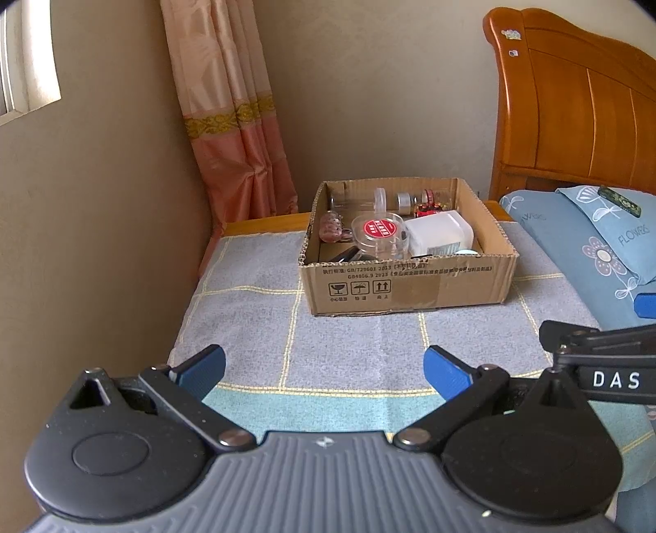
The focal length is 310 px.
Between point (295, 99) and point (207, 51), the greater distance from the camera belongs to point (295, 99).
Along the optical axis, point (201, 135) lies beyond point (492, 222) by 11.5 in.
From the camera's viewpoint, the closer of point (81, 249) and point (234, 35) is point (81, 249).
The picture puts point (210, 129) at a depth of 25.2 in.
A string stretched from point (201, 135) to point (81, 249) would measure 16.1 in.
